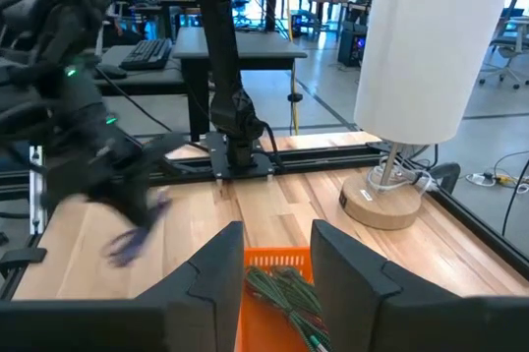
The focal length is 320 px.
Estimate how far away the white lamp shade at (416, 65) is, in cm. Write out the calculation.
Real size ≈ 15.0 cm
Endpoints: (364, 57), (476, 75)
Apparent size = √((476 − 364)² + (75 − 57)²) = 113 px
Depth = focal length × real size ÷ apparent size = 320 × 15.0 ÷ 113 = 42.5 cm
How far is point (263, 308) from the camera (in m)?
0.41
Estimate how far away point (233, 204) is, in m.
0.61
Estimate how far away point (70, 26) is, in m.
0.29
